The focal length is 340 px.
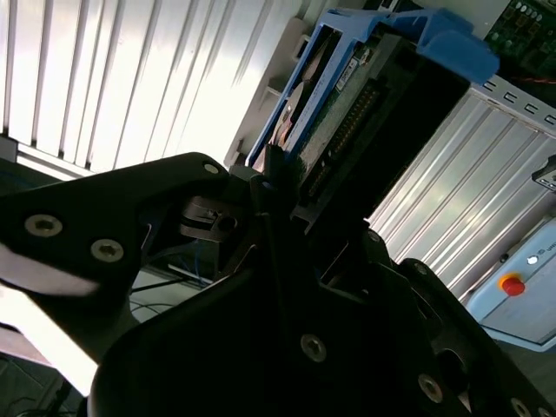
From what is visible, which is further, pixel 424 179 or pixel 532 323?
pixel 532 323

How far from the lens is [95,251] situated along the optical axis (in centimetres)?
6.9

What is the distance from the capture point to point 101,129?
1.595ft

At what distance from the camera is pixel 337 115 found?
118mm

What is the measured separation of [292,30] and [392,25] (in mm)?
326

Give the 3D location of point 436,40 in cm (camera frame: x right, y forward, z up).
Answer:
(4.3, 9.1, 4.5)

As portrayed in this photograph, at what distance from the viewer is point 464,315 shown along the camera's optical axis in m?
0.107

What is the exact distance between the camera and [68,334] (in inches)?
2.50

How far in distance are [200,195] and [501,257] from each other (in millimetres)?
597

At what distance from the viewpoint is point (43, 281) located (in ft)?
0.213

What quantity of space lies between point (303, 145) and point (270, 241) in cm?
6.5

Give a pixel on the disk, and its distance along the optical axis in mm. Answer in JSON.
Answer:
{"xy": [347, 117], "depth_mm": 111}

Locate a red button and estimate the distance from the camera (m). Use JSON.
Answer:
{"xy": [512, 283], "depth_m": 0.532}

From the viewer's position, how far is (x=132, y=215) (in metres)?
0.081

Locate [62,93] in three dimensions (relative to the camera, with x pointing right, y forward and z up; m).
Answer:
(-0.290, 0.461, 0.153)

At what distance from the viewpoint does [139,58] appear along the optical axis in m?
0.435

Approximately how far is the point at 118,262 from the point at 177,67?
42.7 centimetres

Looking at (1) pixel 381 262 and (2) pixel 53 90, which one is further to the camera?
(2) pixel 53 90

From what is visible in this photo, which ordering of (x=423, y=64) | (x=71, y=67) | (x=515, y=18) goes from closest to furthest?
(x=423, y=64) < (x=515, y=18) < (x=71, y=67)
